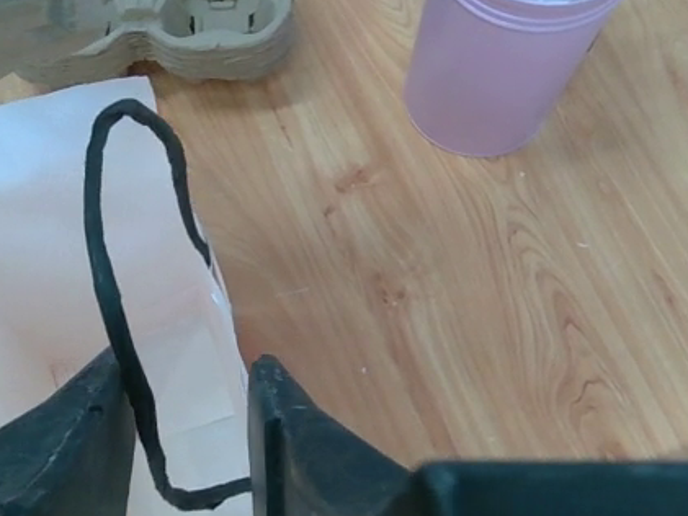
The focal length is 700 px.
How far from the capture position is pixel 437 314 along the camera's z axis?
48.7 centimetres

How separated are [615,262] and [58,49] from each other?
1.393ft

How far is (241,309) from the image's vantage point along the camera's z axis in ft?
1.566

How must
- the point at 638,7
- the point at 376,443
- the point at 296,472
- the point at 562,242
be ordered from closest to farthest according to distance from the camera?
the point at 296,472 < the point at 376,443 < the point at 562,242 < the point at 638,7

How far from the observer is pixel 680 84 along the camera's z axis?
56.6cm

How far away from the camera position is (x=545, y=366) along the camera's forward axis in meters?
0.480

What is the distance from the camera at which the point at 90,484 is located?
0.295 feet

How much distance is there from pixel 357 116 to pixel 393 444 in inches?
9.51

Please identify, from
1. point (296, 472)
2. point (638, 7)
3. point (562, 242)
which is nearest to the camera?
point (296, 472)

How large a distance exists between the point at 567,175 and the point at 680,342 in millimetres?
133

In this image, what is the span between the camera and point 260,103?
1.765ft

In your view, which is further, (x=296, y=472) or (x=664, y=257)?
(x=664, y=257)

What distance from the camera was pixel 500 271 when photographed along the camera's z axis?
502mm

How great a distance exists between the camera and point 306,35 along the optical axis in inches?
22.18

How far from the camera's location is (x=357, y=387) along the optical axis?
464mm

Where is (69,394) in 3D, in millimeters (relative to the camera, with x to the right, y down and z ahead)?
(-45, 22, 108)

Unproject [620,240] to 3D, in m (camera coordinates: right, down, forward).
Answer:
(0.184, -0.011, 0.517)

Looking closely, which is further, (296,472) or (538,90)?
(538,90)

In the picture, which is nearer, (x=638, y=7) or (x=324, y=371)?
(x=324, y=371)

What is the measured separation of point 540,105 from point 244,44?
0.197 m

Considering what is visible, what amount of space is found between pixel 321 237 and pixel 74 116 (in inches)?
10.83

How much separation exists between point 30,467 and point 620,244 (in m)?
0.491

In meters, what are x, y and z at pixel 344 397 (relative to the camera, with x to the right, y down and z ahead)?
(-0.002, 0.091, 0.461)
